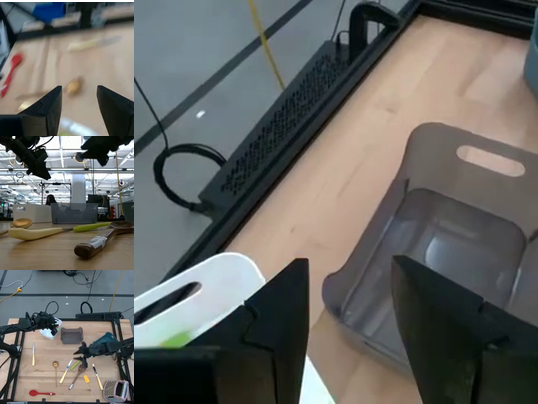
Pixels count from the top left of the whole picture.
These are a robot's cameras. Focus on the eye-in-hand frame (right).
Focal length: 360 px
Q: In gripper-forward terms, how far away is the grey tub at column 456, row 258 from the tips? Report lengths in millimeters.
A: roughly 201 mm
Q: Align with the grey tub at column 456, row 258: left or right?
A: right
